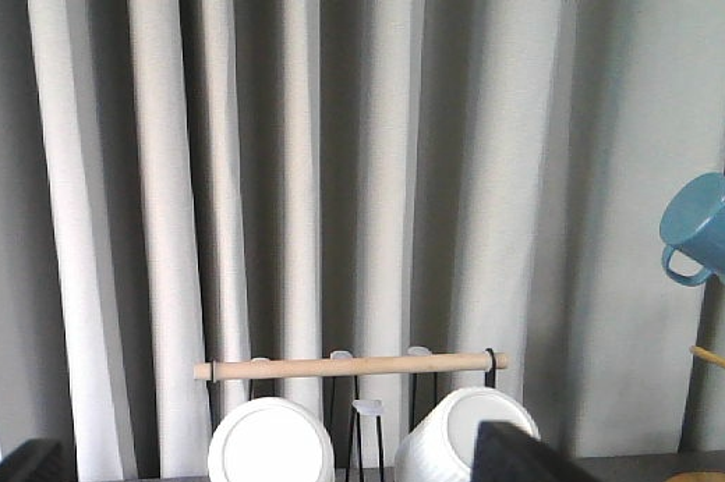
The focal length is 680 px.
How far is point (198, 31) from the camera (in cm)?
55.7
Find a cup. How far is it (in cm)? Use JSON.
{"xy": [695, 216], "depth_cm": 54.2}
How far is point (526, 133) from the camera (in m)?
0.60
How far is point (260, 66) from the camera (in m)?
0.59
